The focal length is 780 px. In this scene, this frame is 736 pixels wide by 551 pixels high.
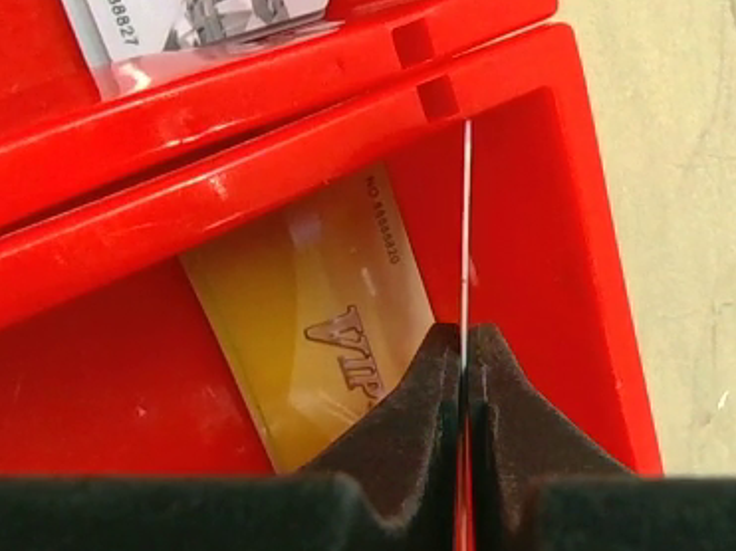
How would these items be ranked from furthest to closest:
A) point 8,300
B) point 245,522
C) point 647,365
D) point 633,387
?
point 647,365 > point 633,387 > point 8,300 > point 245,522

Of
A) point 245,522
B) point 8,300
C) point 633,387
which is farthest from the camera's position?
point 633,387

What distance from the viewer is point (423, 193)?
19.2cm

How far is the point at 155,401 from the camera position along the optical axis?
0.625 feet

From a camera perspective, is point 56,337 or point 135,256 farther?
point 56,337

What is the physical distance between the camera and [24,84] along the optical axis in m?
0.17

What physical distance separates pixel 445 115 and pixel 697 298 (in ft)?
0.67

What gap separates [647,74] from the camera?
0.26 metres

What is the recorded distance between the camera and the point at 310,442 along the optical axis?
206 millimetres

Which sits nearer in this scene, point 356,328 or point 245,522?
point 245,522

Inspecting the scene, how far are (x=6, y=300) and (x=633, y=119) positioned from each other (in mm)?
220

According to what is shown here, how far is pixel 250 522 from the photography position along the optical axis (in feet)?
0.11

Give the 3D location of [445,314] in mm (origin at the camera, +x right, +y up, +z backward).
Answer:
(21, -11, -213)

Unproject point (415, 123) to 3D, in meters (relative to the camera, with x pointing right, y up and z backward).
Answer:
(0.008, 0.025, -0.127)

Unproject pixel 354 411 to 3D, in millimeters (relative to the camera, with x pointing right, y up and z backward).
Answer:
(-3, -36, -211)

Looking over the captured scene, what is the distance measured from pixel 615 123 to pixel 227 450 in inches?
6.45

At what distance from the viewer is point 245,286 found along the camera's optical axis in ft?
0.63

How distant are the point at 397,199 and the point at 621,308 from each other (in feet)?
0.23

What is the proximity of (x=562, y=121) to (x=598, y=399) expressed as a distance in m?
0.07

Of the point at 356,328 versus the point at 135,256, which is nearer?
the point at 135,256

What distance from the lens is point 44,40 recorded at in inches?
6.60

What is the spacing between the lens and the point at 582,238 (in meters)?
0.15

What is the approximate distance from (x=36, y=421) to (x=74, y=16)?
0.09m
